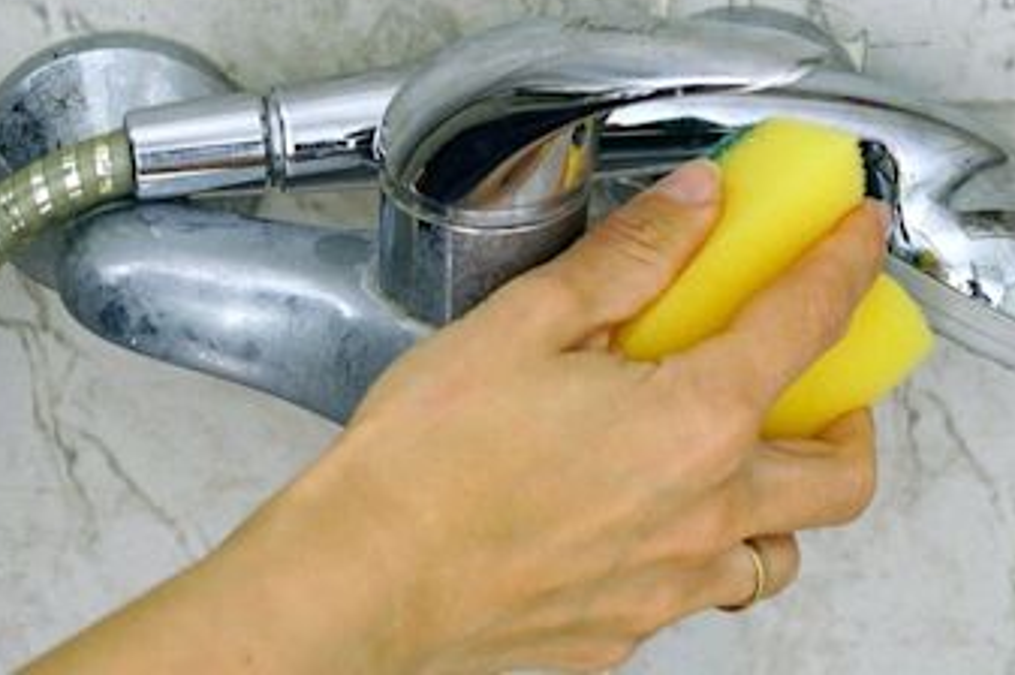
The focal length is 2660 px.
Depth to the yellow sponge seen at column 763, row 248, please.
67 cm.
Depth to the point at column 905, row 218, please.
68 cm.
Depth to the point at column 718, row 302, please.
67 cm.
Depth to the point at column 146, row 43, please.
74 cm.
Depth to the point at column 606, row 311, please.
65 cm.
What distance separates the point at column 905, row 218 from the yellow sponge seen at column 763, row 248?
4 cm.
